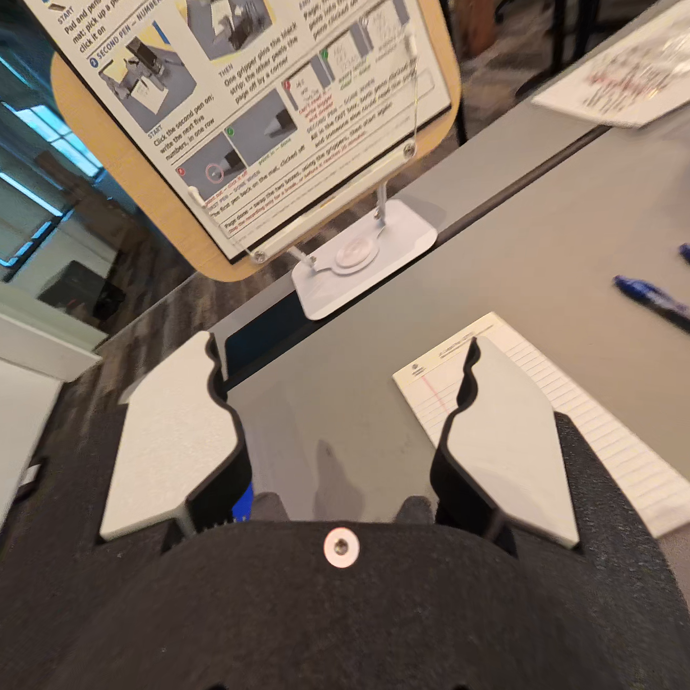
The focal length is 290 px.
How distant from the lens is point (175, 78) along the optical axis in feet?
0.85

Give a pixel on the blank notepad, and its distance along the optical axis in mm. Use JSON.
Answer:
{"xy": [597, 410], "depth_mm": 229}

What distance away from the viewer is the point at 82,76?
0.830ft

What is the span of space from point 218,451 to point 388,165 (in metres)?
0.32

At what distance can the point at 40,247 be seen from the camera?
134.72 inches

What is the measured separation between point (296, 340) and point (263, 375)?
7.0 cm

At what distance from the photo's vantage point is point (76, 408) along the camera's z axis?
243.6cm

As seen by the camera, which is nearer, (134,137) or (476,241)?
(134,137)

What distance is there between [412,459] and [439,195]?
0.40 meters

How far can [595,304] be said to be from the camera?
270mm

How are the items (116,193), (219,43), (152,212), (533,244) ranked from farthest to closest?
(116,193) > (533,244) > (152,212) > (219,43)

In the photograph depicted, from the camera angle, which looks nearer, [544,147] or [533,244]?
[533,244]

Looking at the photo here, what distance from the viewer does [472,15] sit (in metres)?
2.09

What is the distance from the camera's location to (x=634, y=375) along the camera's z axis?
0.23 meters

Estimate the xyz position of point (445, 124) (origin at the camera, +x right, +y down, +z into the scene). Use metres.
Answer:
(0.105, -0.229, 0.302)

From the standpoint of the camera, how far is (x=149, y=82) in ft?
0.85

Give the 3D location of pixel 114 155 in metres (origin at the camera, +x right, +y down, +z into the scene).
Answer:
(-0.225, -0.185, 0.282)

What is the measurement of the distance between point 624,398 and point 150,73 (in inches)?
19.01

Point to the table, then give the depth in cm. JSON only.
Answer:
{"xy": [485, 261], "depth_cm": 35.2}
